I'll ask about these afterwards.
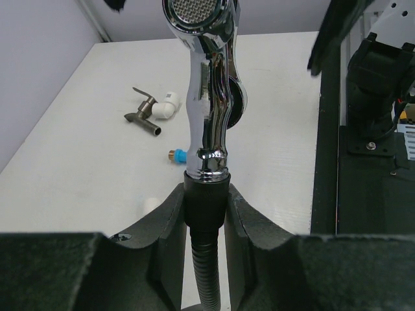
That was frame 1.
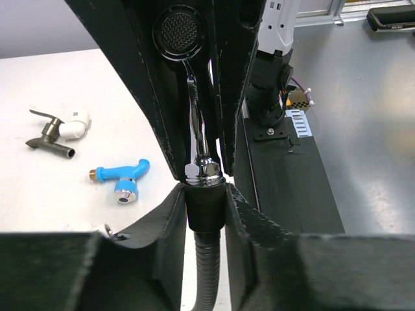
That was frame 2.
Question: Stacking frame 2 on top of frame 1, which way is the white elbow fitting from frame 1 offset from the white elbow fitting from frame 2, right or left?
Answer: Right.

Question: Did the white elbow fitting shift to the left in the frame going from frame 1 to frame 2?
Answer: Yes.

